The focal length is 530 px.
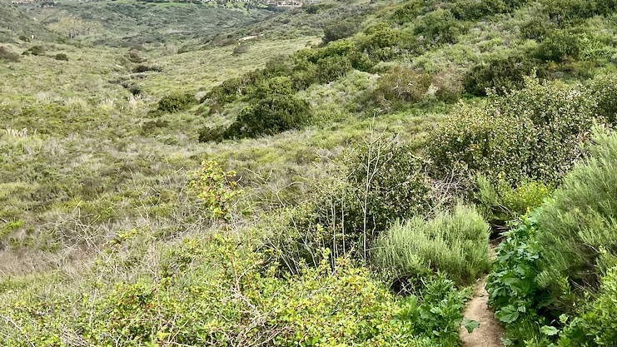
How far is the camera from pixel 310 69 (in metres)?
24.7

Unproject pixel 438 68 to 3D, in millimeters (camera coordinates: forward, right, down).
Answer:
(20555, 5178, -4144)

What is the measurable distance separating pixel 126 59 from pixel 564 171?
48317mm

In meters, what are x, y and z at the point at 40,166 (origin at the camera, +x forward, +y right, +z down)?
(17.43, -8.17, -0.16)

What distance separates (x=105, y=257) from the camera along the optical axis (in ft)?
16.7

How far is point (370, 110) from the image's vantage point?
63.1 ft

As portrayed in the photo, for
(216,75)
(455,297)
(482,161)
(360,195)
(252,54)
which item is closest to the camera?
(455,297)

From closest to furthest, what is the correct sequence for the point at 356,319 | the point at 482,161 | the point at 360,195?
the point at 356,319 < the point at 360,195 < the point at 482,161

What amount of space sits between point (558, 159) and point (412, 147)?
346cm

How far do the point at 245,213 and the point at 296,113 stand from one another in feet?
33.3

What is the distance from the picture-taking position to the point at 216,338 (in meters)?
3.37

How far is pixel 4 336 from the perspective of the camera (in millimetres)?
4834

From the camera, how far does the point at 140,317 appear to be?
11.6 feet

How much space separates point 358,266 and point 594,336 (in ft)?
9.40

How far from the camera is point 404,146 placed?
7.90 meters

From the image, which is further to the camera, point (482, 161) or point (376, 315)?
point (482, 161)

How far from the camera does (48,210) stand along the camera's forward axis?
13652 millimetres

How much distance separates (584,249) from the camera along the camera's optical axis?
4037mm

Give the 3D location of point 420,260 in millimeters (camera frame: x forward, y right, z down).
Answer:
(5760, 1262, 983)

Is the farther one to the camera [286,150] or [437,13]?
[437,13]

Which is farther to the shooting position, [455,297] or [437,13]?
[437,13]

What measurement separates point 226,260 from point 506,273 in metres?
2.78

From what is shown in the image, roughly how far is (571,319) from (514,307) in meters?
0.70
